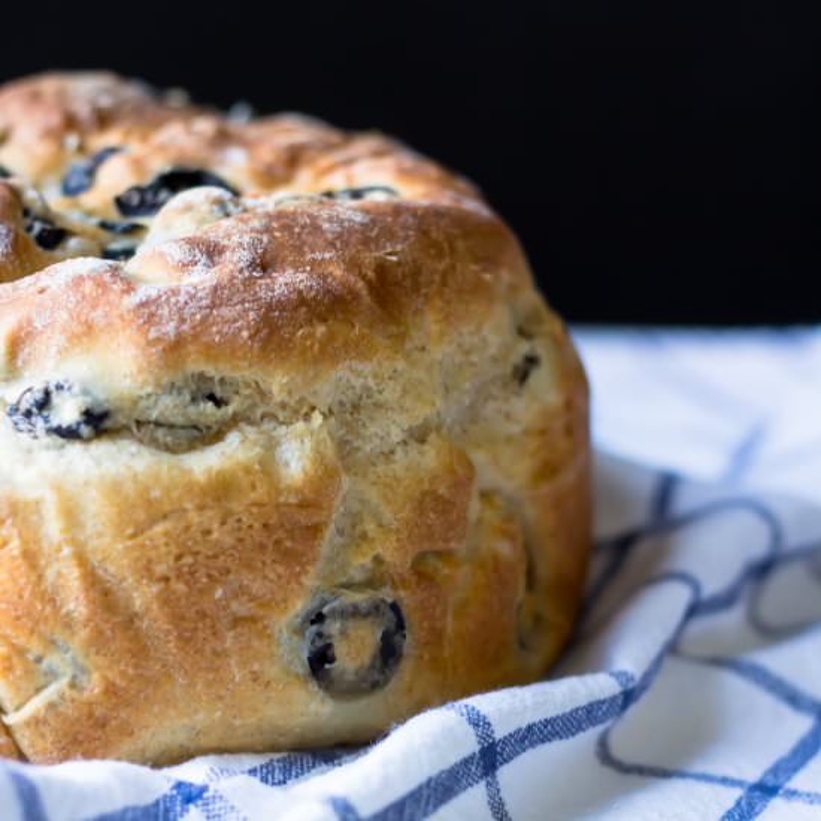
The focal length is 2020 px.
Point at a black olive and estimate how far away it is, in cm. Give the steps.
Pixel: (164, 190)
Opposite edges: (117, 205), (221, 178)
Apparent size = sqrt((221 - 117)**2 + (205 - 178)**2) = 107 px
True size ~ 1.7 cm
Depth = focal length * true size / apparent size = 2020 * 1.7 / 107 = 32.1 cm
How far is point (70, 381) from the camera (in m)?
0.269
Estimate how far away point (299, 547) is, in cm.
27.6
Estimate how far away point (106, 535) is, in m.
0.269
